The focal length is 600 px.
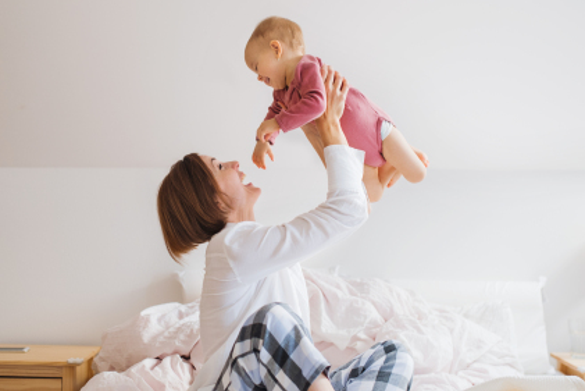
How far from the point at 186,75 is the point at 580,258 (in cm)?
205

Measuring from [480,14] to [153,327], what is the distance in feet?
5.79

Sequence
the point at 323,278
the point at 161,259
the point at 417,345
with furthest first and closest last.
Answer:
the point at 161,259
the point at 323,278
the point at 417,345

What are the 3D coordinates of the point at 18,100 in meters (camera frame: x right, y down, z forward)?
(-1.24, -0.43, 2.61)

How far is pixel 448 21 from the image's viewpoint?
2441 millimetres

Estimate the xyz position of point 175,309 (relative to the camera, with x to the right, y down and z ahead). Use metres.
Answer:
(-0.48, 0.46, 2.40)

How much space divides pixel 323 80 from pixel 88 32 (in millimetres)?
1352

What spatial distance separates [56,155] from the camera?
2.82m

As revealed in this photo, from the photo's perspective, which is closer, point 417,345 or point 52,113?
point 417,345

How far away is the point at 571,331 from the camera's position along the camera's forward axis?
9.01 ft

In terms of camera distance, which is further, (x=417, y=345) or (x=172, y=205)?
(x=417, y=345)

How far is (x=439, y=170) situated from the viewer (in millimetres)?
2986

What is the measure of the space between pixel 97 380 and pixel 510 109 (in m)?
2.08

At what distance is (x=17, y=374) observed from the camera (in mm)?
2385

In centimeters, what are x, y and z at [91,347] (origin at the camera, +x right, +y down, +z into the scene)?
(-94, 71, 274)

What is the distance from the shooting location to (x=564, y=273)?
9.73ft

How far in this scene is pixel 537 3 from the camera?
240cm

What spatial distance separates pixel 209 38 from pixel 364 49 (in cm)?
65

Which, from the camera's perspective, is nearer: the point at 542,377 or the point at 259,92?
the point at 542,377

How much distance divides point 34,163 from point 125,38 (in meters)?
0.87

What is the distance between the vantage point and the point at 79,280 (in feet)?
9.38

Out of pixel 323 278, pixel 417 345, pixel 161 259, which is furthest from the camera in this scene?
pixel 161 259

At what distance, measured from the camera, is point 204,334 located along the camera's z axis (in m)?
1.40
